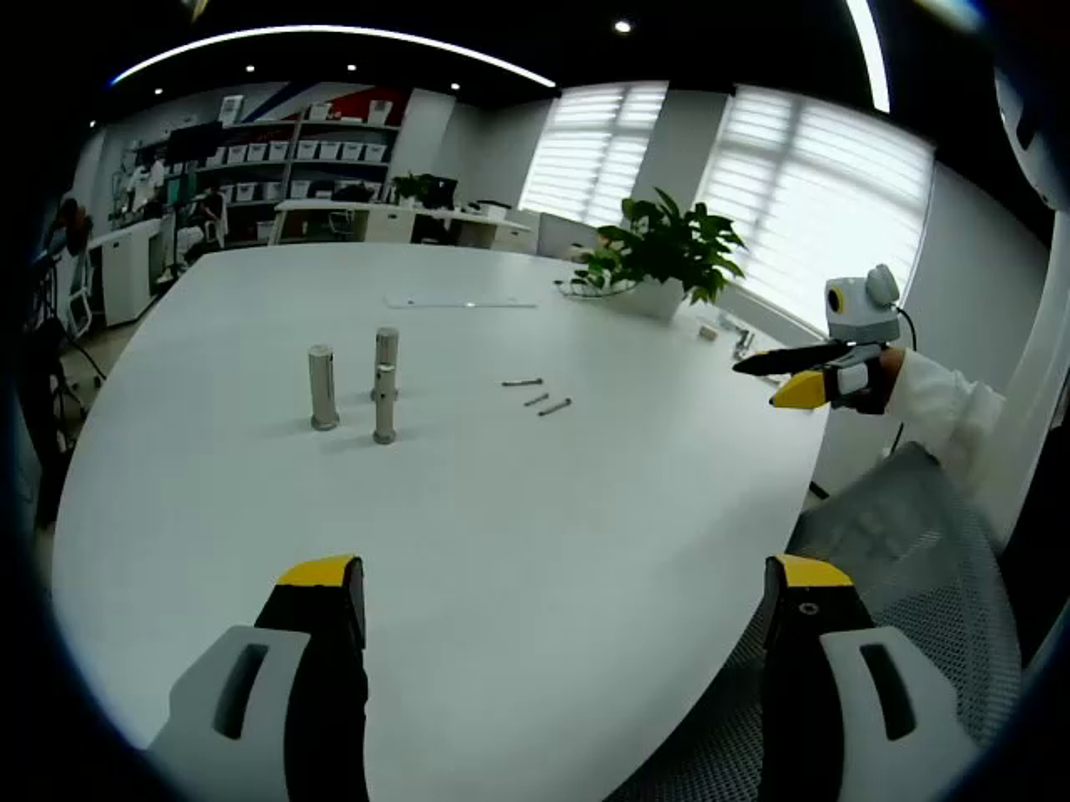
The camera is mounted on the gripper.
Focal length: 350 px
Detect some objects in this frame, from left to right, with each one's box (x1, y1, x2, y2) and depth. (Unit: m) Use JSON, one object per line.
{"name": "metal cylinder", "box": [308, 344, 339, 431], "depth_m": 0.240}
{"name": "white storage box", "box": [319, 140, 341, 160], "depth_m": 2.968}
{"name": "metal cylinder", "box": [373, 364, 396, 444], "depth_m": 0.254}
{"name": "white window blind", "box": [520, 84, 667, 226], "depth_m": 3.264}

